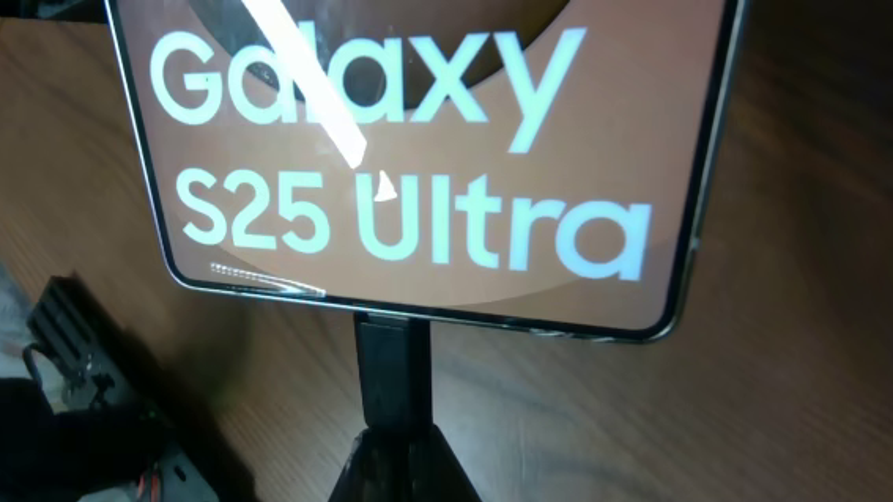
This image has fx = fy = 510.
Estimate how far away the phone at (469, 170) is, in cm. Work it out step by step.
True size ≈ 7.0 cm
Edges: (144, 170), (709, 170)
Apparent size = 709 - 144 = 565 px
Depth = focal length · true size / apparent size = 510 · 7.0 / 565 = 6.3 cm
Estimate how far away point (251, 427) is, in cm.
39.7
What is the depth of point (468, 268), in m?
0.062
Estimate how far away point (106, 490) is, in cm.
36.8
